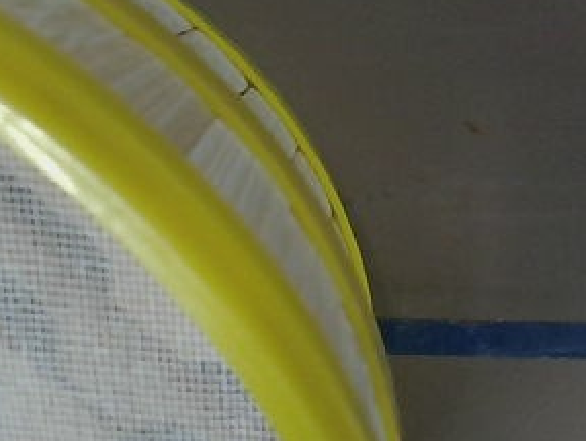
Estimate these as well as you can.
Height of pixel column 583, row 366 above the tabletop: 0 cm
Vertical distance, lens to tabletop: 24 cm
